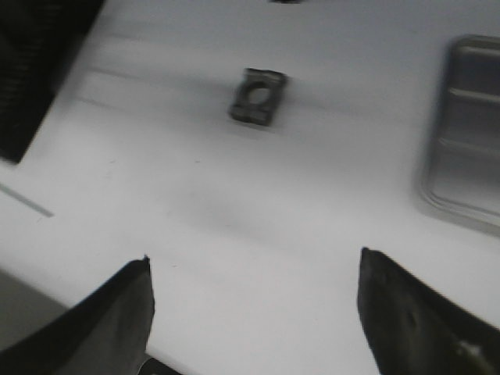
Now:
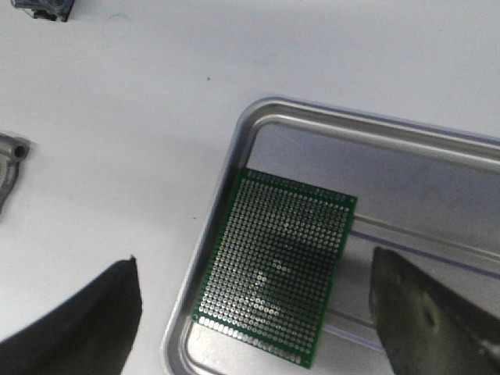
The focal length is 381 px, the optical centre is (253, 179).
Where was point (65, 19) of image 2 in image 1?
[298, 2]
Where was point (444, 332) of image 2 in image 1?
on the gripper
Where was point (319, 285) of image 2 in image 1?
out of view
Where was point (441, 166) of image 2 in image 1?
out of view
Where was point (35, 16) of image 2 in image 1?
[278, 1]
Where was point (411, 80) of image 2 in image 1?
out of view
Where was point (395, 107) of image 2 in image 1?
out of view
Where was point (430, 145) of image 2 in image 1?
out of view
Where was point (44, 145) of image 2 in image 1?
[298, 77]
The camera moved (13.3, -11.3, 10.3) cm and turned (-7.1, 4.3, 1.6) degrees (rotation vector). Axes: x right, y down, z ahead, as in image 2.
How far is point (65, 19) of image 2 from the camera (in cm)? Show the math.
Same point in image 1: (298, 2)
Lens distortion: small
Without the rotation = (298, 2) rotated by (7.1, -4.3, -1.6) degrees = (265, -59)
Disparity in x = 265 − 65 = 200 px
Pixels from centre = 265 − 253 = 12 px
Depth = (focal length × move right − pixels from centre × move ahead) ÷ disparity = (381 × 13.3 − 12 × 10.3) ÷ 200 = (5067.3 − 123.6) ÷ 200 = 4943.7 ÷ 200 = 24.7 cm
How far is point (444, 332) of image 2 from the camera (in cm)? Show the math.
Same point in image 1: it moves with the camera, so can't triangulate
Depth ≈ 7.7 cm
